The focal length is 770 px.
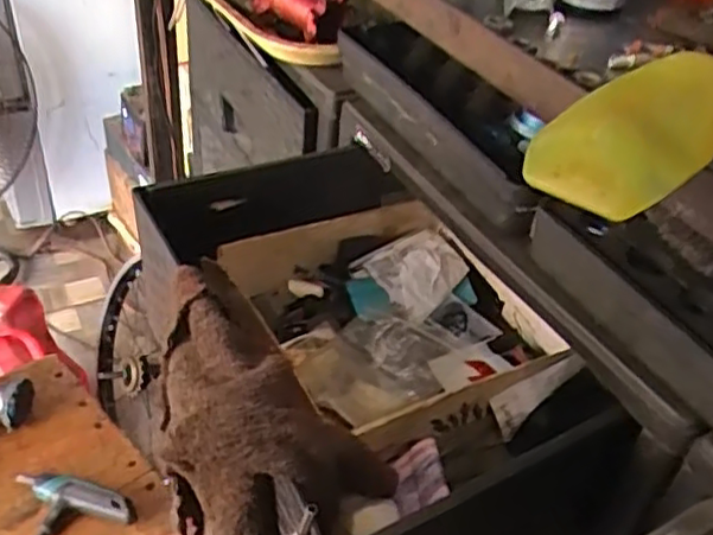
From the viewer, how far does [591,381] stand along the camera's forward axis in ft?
1.773

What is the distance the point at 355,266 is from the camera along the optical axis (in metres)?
0.643

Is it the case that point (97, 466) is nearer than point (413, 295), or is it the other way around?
point (413, 295)

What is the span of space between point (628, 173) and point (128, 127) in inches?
52.19

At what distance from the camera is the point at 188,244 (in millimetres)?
593

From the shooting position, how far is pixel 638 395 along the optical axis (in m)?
0.395

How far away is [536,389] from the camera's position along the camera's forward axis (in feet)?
1.716

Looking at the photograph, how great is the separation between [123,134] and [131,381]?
553mm

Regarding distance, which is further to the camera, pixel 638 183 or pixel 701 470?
pixel 701 470

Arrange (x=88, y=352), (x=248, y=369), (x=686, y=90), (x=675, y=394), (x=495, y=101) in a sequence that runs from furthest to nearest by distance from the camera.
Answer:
1. (x=88, y=352)
2. (x=495, y=101)
3. (x=248, y=369)
4. (x=675, y=394)
5. (x=686, y=90)

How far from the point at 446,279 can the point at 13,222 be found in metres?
1.344

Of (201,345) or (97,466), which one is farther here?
(97,466)

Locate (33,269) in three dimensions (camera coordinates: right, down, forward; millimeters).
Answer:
(-692, 5, 1672)

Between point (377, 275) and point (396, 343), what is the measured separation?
0.224ft

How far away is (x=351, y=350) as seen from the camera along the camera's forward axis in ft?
1.851

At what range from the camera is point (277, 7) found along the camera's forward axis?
0.677 meters

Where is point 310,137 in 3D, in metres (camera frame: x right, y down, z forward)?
(-0.040, -0.112, 0.668)

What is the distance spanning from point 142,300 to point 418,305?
0.869 meters

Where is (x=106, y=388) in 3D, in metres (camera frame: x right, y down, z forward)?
(-0.424, 0.205, 1.317)

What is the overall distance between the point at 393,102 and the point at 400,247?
14.4cm

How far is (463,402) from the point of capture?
503 mm

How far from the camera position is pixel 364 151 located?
0.597 meters

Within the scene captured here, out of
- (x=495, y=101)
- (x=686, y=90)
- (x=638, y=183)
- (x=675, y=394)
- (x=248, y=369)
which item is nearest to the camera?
(x=638, y=183)
